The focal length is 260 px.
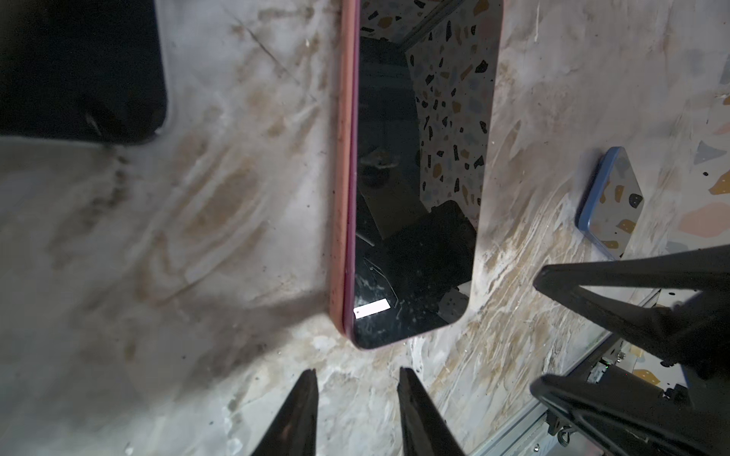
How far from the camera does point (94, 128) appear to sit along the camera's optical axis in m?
0.06

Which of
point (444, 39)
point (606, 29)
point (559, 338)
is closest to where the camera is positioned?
point (444, 39)

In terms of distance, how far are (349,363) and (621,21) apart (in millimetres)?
290

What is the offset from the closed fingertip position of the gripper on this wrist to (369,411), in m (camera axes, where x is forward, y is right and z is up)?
(0.054, 0.006, -0.042)

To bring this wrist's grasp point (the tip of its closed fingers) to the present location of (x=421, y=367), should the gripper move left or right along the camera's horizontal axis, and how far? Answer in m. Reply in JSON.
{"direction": "right", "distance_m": 0.040}

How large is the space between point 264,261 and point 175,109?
5.2 centimetres

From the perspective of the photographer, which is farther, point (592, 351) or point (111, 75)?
point (592, 351)

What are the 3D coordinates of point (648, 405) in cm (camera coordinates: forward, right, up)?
(7.8, 8.9, -4.7)

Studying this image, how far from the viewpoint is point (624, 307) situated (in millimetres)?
126

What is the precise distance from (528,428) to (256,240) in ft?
1.20

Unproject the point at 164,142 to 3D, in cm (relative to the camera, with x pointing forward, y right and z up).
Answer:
(7.4, -5.7, 2.6)

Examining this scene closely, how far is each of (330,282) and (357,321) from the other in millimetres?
19

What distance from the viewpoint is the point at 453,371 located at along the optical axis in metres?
0.18

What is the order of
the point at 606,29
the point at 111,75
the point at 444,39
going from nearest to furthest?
the point at 111,75 → the point at 444,39 → the point at 606,29

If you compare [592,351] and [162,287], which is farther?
[592,351]

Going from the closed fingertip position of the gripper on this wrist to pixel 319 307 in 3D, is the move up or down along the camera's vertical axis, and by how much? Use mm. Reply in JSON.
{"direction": "up", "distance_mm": 23}

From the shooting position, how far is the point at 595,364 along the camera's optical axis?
0.34m

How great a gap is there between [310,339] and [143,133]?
91 mm

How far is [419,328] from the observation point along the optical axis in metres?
0.12

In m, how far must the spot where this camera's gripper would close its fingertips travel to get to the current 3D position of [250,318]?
0.05

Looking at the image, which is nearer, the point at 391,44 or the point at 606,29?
the point at 391,44

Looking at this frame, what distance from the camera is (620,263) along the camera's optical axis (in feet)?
0.36

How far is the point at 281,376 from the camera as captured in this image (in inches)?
4.45

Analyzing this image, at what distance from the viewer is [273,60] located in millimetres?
83

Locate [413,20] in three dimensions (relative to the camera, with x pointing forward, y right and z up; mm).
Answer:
(99, 21, 79)

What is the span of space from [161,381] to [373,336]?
78 mm

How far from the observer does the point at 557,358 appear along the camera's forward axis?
29.0cm
